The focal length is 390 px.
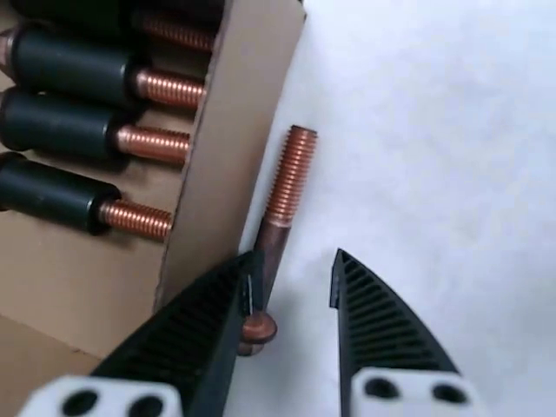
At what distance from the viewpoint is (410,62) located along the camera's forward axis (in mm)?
114

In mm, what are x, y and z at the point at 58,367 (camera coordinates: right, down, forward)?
(-85, 65, 158)

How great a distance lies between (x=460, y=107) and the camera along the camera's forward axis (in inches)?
4.50

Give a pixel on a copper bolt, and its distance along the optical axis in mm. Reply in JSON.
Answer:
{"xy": [280, 201], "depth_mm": 128}

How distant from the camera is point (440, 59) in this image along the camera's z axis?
11.2 cm

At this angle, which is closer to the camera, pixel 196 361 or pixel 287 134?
pixel 196 361

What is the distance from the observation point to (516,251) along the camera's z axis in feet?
0.40

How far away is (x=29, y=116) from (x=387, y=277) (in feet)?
0.43

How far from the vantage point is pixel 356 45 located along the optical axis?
4.55 inches

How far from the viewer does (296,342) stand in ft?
0.48

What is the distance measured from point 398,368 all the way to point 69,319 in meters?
0.14

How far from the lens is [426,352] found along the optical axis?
8.8 cm

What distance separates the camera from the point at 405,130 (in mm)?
119

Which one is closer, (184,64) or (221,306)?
(221,306)

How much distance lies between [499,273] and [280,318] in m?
0.07

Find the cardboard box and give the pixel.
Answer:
(221, 165)

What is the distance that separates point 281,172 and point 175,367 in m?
0.07

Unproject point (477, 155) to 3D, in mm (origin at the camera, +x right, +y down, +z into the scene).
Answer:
(61, -15, 117)
